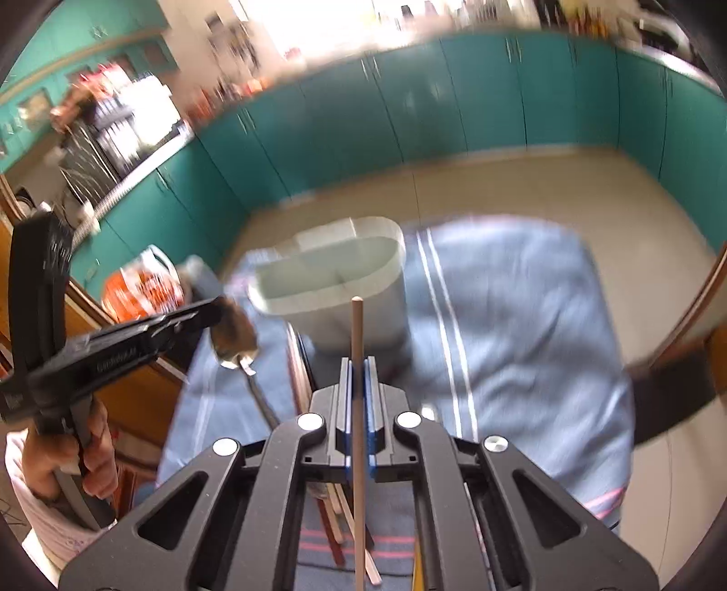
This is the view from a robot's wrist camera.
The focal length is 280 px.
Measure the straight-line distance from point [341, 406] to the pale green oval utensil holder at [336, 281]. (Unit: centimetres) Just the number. 21.3
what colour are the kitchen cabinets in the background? teal green
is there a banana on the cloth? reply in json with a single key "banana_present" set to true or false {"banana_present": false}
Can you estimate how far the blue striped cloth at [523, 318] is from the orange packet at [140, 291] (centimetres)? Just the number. 99.1
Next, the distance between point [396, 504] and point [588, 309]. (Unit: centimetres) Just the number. 26.2
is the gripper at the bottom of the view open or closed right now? it's closed around a thin wooden stick.
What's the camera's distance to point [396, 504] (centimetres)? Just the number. 18.6
